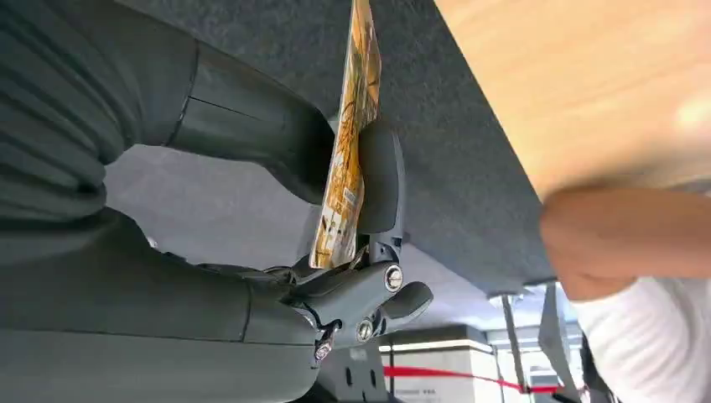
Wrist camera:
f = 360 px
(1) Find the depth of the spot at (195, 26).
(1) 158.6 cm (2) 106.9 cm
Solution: 2
